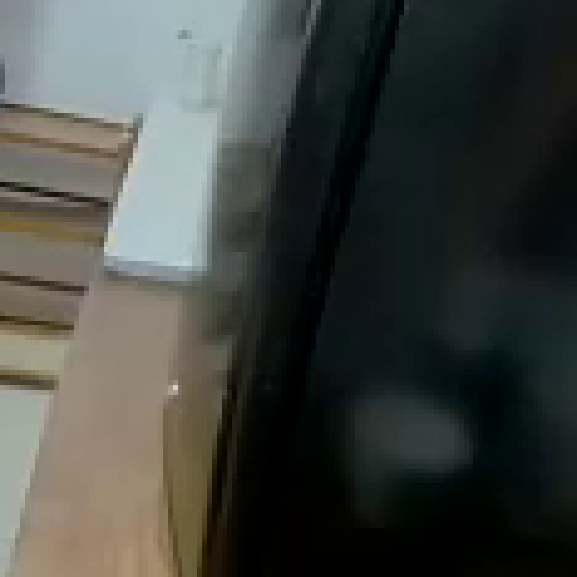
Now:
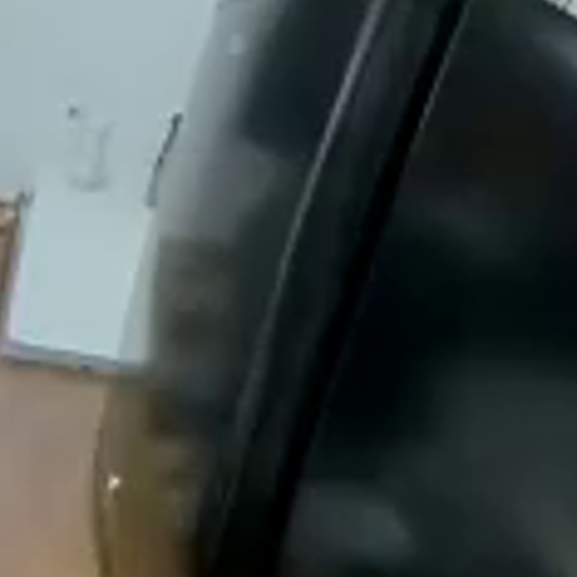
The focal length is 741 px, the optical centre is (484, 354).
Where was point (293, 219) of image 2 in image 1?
[289, 116]
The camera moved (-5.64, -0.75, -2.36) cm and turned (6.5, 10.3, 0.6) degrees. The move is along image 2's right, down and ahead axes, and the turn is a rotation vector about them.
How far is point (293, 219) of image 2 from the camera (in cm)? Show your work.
Match in image 1: (289, 116)
Lens distortion: too large to triangulate
Estimated depth ≈ 32.6 cm
